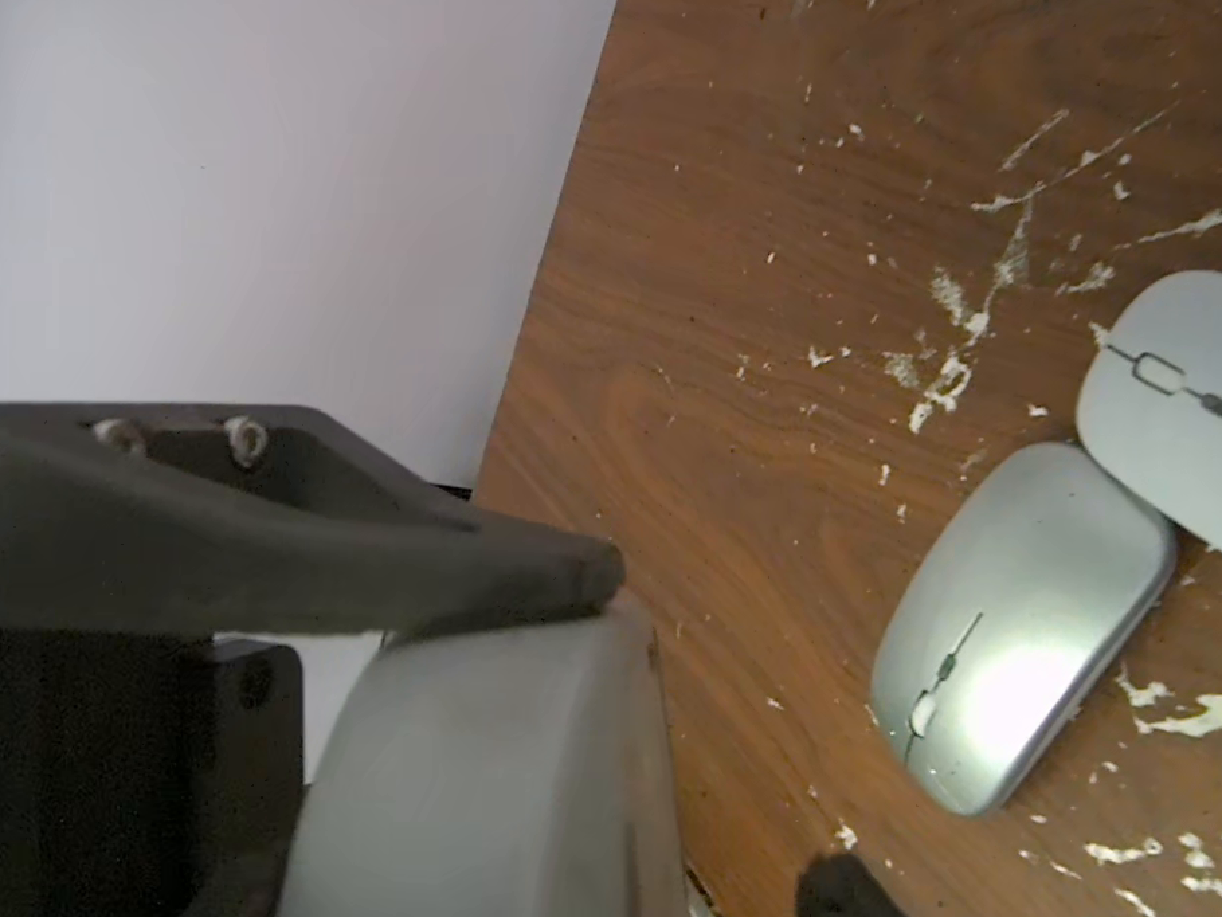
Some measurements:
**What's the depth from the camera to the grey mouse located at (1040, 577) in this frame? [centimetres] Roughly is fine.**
around 25 cm

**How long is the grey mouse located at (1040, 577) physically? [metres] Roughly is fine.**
around 0.10 m

